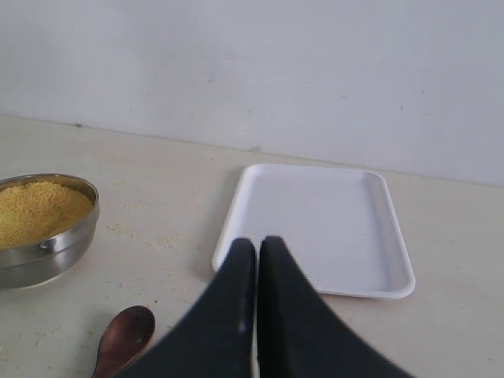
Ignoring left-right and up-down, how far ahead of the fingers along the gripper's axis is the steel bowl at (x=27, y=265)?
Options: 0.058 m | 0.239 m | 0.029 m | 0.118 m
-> 0.239 m
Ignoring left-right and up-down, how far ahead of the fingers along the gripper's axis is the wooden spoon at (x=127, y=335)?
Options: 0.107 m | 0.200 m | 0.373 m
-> 0.200 m
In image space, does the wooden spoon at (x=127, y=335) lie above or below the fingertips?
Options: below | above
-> below
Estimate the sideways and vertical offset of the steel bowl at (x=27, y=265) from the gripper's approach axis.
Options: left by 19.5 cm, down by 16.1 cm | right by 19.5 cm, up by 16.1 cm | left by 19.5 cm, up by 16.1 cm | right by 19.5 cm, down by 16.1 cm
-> left by 19.5 cm, down by 16.1 cm
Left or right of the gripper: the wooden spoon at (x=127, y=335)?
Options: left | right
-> left
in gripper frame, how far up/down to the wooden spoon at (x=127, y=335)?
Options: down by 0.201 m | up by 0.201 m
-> down by 0.201 m
